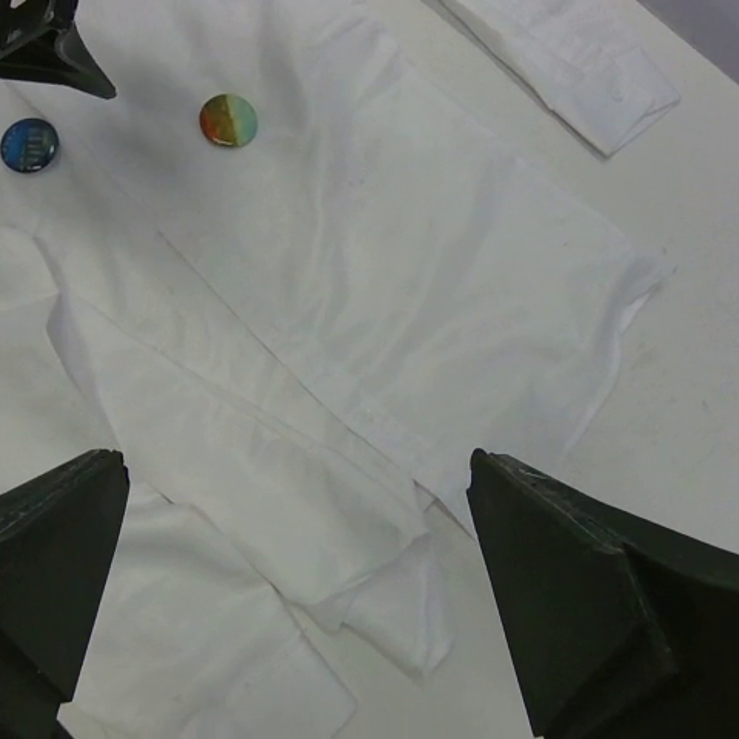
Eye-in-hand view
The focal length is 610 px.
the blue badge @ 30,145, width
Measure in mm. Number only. 42
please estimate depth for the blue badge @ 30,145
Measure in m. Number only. 0.43
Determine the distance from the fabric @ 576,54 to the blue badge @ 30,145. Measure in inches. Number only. 17
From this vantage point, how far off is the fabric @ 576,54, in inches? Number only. 19
